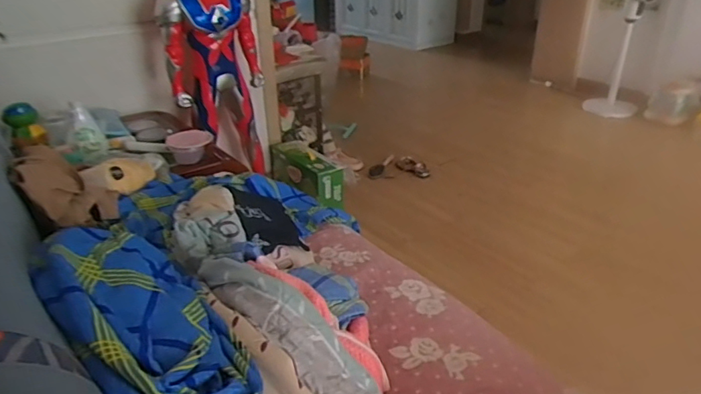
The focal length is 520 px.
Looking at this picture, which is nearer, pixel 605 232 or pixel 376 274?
pixel 376 274

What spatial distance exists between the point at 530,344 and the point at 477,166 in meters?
1.239

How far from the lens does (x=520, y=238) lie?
2.018 metres

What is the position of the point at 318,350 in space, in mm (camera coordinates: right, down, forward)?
(-38, 185, 626)

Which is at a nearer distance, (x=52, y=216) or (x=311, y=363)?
(x=311, y=363)

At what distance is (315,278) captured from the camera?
34.99 inches

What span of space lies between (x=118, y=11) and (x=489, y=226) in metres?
1.566

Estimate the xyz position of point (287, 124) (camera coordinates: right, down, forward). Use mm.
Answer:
(-313, -359, 2558)

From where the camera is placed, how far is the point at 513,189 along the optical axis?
2346mm

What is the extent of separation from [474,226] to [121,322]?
1.781 meters

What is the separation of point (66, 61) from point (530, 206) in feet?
5.963

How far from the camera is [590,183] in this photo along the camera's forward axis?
101.96 inches

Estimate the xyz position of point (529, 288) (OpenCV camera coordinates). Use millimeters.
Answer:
(616, 314, 1781)

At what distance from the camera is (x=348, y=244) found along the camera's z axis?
3.727 ft

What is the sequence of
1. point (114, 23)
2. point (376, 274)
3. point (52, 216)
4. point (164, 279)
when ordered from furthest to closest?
point (114, 23)
point (376, 274)
point (52, 216)
point (164, 279)

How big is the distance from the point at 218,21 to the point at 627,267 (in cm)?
158.8

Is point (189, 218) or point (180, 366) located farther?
point (189, 218)

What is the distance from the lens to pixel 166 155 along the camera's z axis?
1440mm

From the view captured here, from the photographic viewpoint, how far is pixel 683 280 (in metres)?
1.632

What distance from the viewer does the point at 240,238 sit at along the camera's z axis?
86.3 cm

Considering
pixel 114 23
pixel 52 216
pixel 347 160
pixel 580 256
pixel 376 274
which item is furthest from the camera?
pixel 347 160

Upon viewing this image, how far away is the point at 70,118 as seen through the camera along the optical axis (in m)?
1.331

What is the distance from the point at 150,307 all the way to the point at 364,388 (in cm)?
27.6
